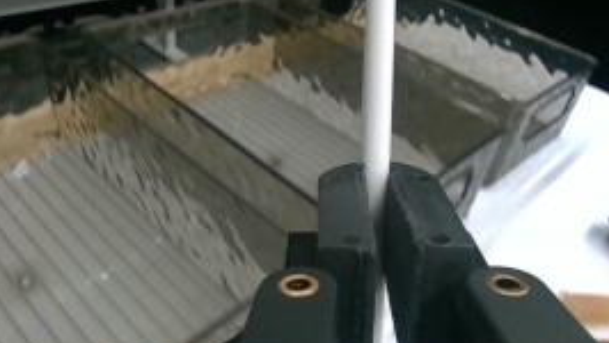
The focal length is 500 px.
The distance from the camera to the spot at pixel (17, 225) is 30.1 cm.
The Euclidean distance from the spot at pixel (99, 259) to the spot at pixel (257, 172) measures 10.9 cm.
The spot at pixel (438, 158) lies at roughly 37.2 cm from the camera.
In camera coordinates, the spot at pixel (67, 318) has a depth of 25.7 cm.
Judging by eye, the spot at pixel (220, 133) is 27.4 cm from the camera.
In the real scene, the spot at pixel (17, 225) and the spot at pixel (220, 133) are separated by 13.8 cm, point to point.
Between the spot at pixel (99, 259) and the spot at pixel (207, 179), the one that lies farther from the camera is the spot at pixel (99, 259).
